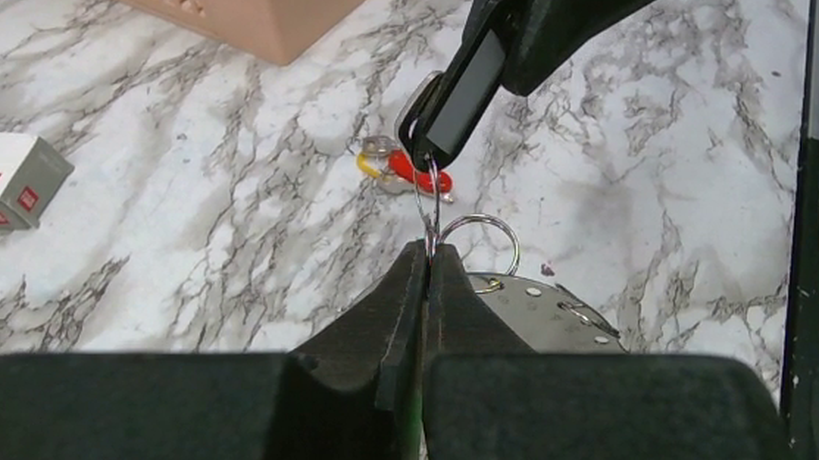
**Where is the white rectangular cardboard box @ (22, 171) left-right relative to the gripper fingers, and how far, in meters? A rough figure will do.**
left 0.26 m

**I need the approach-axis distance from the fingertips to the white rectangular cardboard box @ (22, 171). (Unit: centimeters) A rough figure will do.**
15 cm

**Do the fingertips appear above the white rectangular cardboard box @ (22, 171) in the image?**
no

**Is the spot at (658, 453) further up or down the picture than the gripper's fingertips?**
down

